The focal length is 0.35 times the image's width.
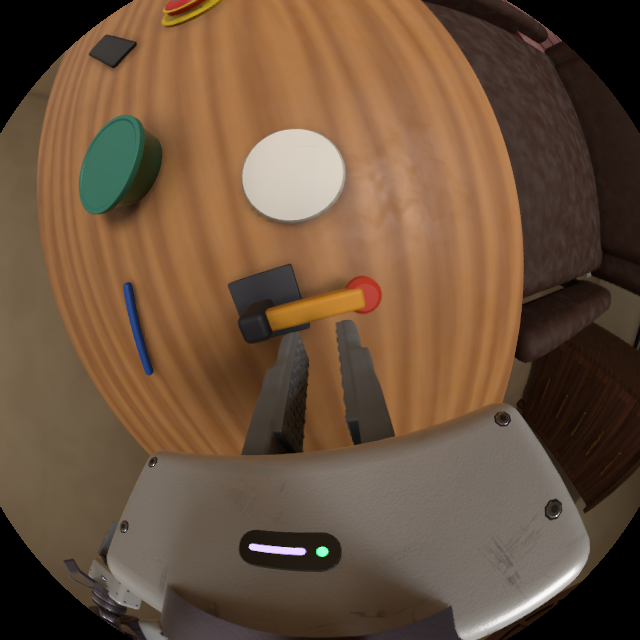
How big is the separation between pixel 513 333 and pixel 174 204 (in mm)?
481

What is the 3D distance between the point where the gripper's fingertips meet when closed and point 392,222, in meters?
0.136

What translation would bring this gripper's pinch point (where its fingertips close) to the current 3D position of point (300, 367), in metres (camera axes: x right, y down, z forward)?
(-0.011, 0.017, -0.036)

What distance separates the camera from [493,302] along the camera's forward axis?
0.231m

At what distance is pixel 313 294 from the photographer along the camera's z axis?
227 millimetres

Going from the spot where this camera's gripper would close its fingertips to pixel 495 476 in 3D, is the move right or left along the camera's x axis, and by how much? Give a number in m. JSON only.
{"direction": "right", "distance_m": 0.031}

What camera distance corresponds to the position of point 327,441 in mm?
315

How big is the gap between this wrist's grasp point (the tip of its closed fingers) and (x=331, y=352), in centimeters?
11.2

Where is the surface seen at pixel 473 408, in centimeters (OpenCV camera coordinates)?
(26.8, 15.4, 30.4)

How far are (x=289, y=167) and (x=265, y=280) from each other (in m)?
0.111

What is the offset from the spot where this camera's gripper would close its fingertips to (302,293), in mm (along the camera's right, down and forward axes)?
(-19, -34, 80)

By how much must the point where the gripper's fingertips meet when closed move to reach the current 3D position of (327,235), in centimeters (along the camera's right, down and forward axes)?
(0.6, -8.8, 5.9)

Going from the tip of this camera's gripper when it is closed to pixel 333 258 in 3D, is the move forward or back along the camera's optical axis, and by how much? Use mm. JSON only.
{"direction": "forward", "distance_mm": 67}

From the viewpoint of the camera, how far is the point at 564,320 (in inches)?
14.96

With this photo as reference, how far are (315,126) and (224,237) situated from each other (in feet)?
0.481

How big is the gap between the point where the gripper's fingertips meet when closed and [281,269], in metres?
0.092

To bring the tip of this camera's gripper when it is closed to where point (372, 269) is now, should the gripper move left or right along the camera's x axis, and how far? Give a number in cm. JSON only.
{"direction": "right", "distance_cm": 5.2}

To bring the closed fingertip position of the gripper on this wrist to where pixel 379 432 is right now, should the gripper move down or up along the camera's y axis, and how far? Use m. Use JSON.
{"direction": "down", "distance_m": 0.025}

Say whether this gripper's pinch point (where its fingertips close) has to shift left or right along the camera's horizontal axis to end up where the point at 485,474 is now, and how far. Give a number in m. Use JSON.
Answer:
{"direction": "right", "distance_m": 0.029}

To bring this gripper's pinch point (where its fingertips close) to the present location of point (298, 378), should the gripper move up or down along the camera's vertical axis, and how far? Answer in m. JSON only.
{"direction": "down", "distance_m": 0.020}
